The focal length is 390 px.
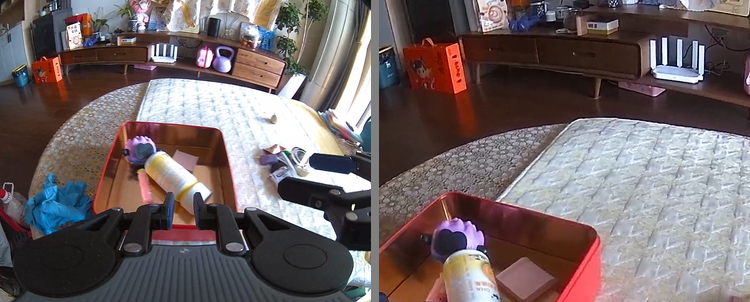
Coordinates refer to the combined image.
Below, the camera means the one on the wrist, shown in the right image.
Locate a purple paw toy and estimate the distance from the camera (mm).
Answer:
(459, 240), 349 mm

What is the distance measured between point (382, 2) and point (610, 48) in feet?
5.998

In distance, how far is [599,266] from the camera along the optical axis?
0.336 metres

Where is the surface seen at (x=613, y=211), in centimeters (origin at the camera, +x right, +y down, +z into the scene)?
(5.7, 7.0, 45.5)

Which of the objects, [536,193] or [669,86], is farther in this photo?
[669,86]

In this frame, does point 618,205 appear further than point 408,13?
No

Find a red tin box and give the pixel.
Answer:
[568, 280]

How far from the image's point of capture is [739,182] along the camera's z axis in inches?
19.05

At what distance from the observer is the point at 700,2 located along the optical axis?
168.4 cm

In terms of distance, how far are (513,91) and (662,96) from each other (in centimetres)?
84.3

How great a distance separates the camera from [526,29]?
210.4 centimetres

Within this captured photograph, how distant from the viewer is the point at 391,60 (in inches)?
105.94

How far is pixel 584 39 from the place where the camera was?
6.128ft

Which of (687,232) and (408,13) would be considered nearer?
(687,232)

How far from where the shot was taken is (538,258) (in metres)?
0.382

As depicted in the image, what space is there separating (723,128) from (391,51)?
232.7 centimetres

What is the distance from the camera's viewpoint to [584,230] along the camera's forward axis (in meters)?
0.339

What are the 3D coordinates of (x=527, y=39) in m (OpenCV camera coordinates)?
(-0.187, -0.605, 2.051)

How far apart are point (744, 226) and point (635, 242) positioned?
0.133 m
